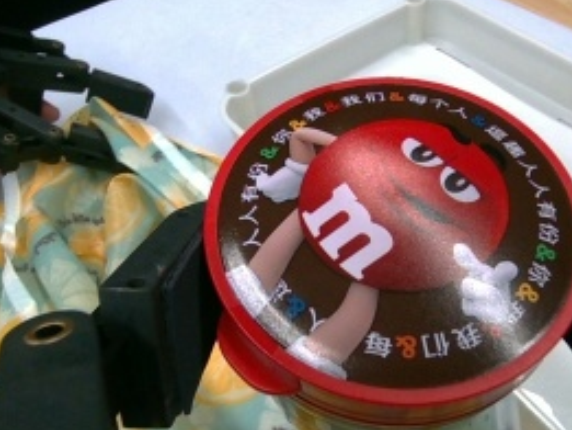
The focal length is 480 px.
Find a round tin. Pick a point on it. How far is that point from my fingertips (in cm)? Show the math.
Where the fingertips would meet: at (381, 242), depth ≈ 11.2 cm
Round tin: at (395, 238), depth ≈ 8.1 cm
Forward = object depth − fingertip depth = 8.1 − 11.2 = -3.1 cm
Right of the fingertips ≈ 0.0 cm
Down from the fingertips ≈ -0.3 cm
Straight-line distance = √(forward² + right² + down²) = √((-3.1)² + 0.0² + (-0.3)²) = 3.1 cm
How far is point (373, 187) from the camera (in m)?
0.09
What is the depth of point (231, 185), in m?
0.09
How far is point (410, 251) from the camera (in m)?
0.08
